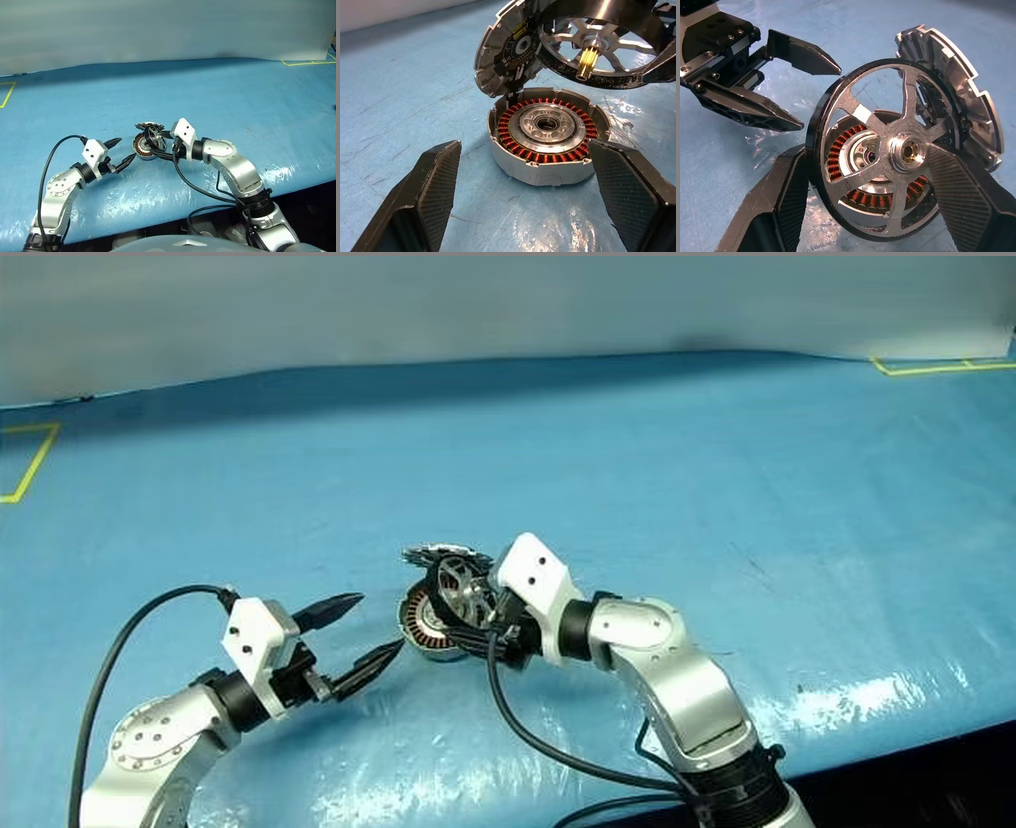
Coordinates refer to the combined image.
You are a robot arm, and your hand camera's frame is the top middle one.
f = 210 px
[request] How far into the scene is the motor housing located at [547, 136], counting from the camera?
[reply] 133 millimetres.
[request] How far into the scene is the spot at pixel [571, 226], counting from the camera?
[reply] 120 millimetres.
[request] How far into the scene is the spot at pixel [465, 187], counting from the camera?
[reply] 139 millimetres.
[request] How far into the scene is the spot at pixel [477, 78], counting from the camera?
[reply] 123 millimetres.
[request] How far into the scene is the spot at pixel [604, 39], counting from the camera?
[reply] 106 millimetres.
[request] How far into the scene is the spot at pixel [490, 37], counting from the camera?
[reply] 110 millimetres.
